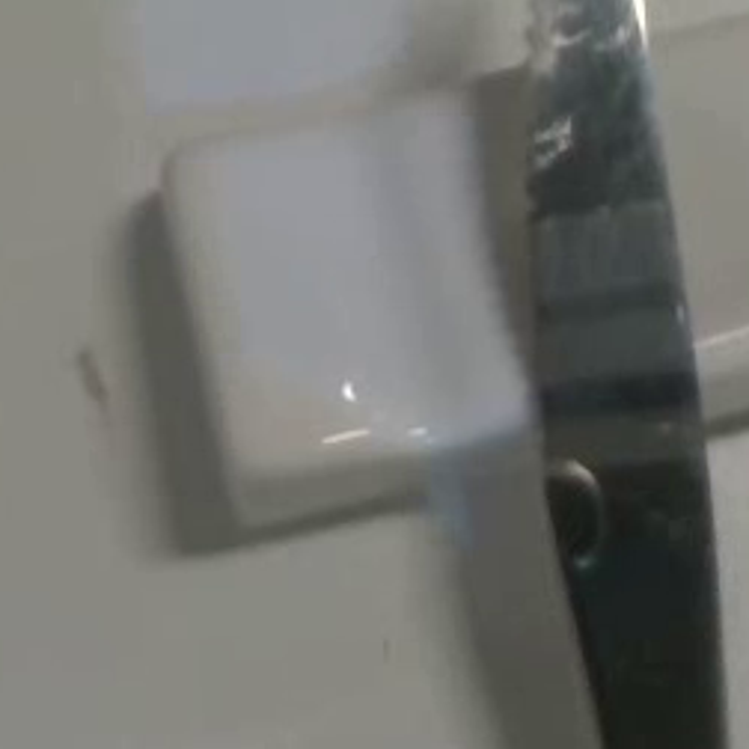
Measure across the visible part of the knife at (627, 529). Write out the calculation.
True span ≈ 1.6 cm
Endpoints: (556, 537), (712, 520)
Span in pixels = √((712 − 556)² + (537 − 520)²) = 157 px
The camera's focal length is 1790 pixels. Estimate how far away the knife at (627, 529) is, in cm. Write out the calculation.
Distance from the camera = focal length × true span / span in pixels = 1790 × 1.6 / 157 = 18.2 cm
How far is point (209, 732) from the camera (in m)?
0.20
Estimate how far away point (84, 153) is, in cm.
20.6
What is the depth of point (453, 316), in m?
0.19
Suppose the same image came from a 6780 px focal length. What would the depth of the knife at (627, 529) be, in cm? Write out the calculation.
Distance from the camera = focal length × true span / span in pixels = 6780 × 1.6 / 157 = 69.1 cm
